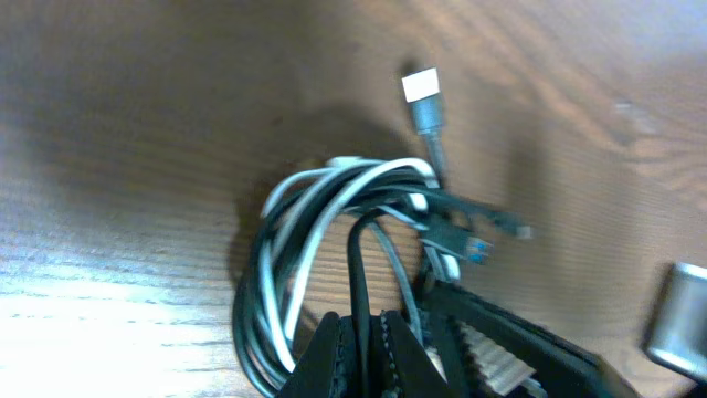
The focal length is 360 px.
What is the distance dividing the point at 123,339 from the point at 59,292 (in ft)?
0.090

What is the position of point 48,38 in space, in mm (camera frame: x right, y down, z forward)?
(-94, -49, 108)

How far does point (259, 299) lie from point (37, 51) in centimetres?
10.7

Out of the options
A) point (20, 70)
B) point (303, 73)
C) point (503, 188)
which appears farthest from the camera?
point (503, 188)

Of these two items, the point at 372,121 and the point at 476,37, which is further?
the point at 476,37

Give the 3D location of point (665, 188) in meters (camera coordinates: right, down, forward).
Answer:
(0.344, -0.013, 0.396)

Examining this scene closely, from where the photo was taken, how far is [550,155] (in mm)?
264

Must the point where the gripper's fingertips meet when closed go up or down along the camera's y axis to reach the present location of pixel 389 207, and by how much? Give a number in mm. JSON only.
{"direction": "up", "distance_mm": 30}

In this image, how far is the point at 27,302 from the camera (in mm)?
114

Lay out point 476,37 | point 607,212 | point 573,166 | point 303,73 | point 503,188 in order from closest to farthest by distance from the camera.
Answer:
point 303,73 < point 476,37 < point 503,188 < point 573,166 < point 607,212

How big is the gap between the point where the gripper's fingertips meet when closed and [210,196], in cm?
8.0

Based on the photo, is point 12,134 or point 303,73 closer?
point 12,134

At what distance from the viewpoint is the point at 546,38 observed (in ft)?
0.793

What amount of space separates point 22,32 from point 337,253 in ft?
0.446

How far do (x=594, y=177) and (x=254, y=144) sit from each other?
0.961 feet

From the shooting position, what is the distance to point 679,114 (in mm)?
388

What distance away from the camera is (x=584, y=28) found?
26.5 centimetres

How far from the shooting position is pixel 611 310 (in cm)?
36.2

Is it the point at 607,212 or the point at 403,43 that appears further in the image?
the point at 607,212

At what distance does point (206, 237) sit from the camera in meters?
0.141

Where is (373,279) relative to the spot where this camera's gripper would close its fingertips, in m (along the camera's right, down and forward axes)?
(0.010, 0.008, 0.094)

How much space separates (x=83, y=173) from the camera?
117 millimetres

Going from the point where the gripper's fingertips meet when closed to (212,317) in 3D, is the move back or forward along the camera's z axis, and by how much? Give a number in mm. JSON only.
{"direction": "forward", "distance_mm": 52}

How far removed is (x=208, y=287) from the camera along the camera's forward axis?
0.144m

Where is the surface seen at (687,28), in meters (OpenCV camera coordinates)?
(0.340, -0.177, 0.366)

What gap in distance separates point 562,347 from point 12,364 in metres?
0.208
